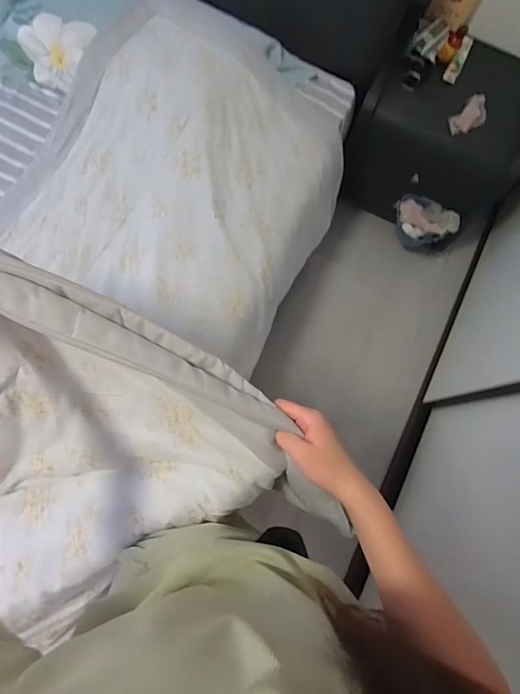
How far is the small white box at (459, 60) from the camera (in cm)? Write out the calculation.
Edges: (472, 38), (445, 83)
Physical size ≈ 14.6 cm
Apparent size = √((472 − 445)² + (83 − 38)²) = 52 px
Focal length ≈ 400 px
Depth = focal length × physical size / apparent size = 400 × 14.6 / 52 = 112.3 cm
